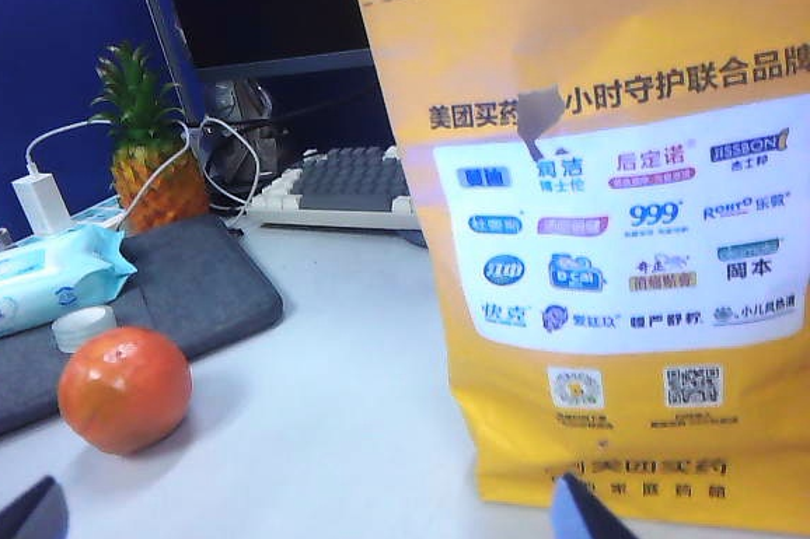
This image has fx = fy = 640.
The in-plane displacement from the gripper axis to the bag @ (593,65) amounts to 74 millimetres to the right and 25 millimetres up.
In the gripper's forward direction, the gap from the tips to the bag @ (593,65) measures 131 millimetres.
